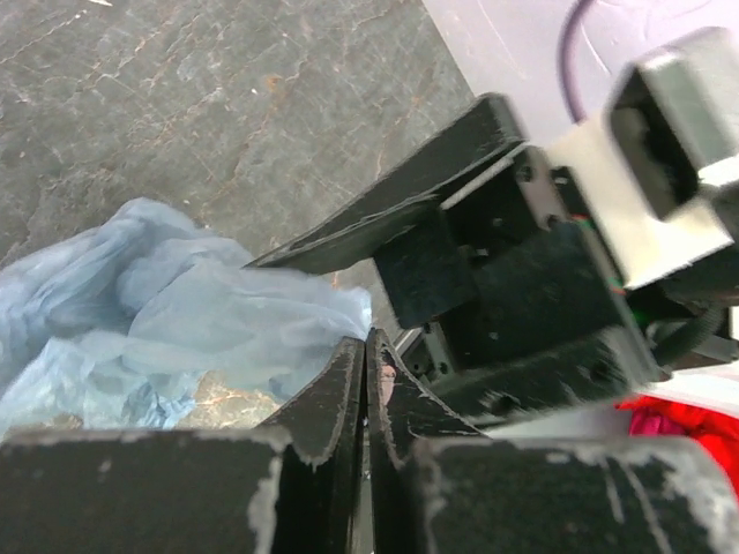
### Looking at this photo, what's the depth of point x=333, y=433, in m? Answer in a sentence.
The estimated depth of point x=333, y=433 from the camera is 0.076 m.

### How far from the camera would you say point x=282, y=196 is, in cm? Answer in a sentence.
Point x=282, y=196 lies at roughly 44.2 cm from the camera.

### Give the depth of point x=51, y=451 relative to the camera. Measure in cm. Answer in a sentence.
Point x=51, y=451 sits 3.3 cm from the camera.

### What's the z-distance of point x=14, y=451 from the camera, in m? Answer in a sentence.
Point x=14, y=451 lies at roughly 0.034 m from the camera.

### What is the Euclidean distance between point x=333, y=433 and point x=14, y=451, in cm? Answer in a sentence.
A string stretched from point x=333, y=433 to point x=14, y=451 would measure 4.8 cm.

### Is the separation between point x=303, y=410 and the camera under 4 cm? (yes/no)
no

